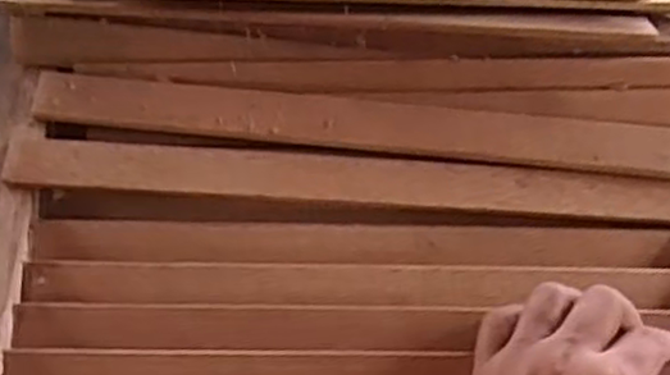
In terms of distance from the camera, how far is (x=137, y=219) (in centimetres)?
48.8

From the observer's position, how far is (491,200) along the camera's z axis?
502 millimetres

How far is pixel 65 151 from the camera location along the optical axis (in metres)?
0.494

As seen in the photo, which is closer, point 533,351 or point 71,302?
point 533,351

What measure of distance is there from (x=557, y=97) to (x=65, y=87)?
0.293 meters

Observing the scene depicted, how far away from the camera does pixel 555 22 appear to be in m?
0.531

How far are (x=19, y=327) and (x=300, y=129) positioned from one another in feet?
0.609

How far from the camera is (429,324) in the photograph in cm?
46.4

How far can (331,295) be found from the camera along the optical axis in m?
0.475

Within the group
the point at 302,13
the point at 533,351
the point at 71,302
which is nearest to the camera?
the point at 533,351

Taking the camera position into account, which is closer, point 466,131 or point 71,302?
point 71,302

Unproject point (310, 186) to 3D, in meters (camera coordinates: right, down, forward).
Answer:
(-0.014, -0.001, 0.496)

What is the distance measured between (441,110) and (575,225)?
0.103 meters

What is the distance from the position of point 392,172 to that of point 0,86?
0.240 meters

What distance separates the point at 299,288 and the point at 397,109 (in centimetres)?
12.3

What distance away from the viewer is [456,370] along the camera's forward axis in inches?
17.88

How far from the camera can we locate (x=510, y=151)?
512 mm

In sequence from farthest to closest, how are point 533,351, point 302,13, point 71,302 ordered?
point 302,13, point 71,302, point 533,351

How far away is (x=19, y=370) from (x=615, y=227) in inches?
13.09

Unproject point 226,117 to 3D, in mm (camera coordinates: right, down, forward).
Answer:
(-63, -41, 507)

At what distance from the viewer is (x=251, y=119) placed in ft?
1.667

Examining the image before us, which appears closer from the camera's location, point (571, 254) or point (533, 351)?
point (533, 351)

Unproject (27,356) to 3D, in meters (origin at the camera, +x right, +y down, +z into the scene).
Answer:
(-0.158, 0.087, 0.451)
